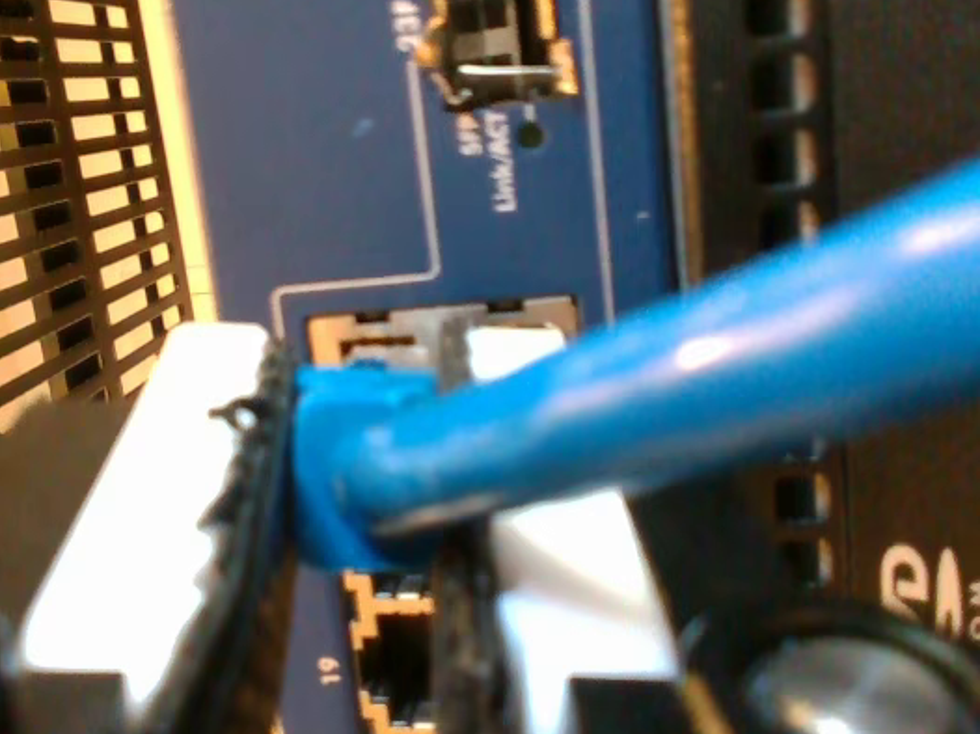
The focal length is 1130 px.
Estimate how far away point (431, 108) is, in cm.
10.3
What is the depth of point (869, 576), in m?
0.10
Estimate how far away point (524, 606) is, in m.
0.07
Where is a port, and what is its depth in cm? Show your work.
Pixel: (492, 49)
Edge pixels: (430, 19), (557, 0)
Size in the image = √((557 - 430)² + (19 - 0)²) = 128 px
Physical size ≈ 1.1 cm
Distance from the camera = focal length · physical size / size in the image = 1130 · 1.1 / 128 = 9.7 cm
